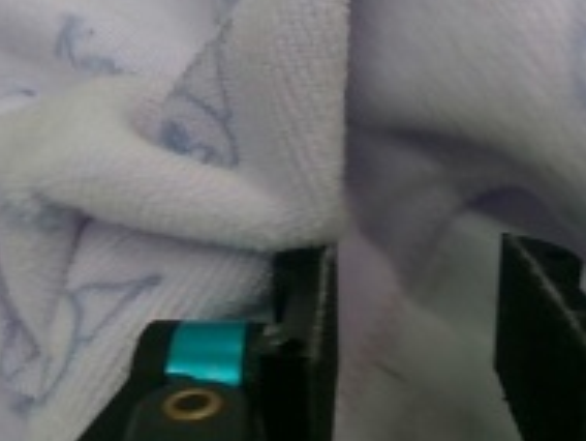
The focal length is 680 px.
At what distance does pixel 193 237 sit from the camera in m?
0.110

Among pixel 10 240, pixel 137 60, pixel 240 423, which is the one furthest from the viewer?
pixel 137 60

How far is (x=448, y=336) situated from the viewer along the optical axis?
11.5cm

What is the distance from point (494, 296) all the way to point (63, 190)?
0.075m

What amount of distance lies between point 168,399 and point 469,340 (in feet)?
0.200

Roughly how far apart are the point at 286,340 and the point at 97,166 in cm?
5.5

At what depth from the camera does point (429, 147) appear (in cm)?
11.2

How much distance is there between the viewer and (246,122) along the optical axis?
112mm

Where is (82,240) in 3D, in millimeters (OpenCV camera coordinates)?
(-36, 4, 121)

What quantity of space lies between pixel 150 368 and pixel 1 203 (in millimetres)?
68

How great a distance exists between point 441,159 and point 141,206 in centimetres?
5.0

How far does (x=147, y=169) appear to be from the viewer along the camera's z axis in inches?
4.51

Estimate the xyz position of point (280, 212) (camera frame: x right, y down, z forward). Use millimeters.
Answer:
(-2, -1, 107)

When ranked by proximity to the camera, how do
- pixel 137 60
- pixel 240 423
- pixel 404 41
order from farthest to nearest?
pixel 137 60, pixel 404 41, pixel 240 423

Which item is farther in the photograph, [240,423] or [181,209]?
[181,209]

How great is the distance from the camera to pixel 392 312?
0.392 ft

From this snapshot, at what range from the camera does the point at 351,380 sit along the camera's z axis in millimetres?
114

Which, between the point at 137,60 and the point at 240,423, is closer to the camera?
the point at 240,423

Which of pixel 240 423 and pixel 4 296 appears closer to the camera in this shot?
pixel 240 423

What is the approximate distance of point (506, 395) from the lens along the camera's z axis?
0.107 metres

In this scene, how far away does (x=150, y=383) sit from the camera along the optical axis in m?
0.078

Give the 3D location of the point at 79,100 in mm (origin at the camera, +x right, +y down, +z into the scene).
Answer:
(-42, -23, 138)
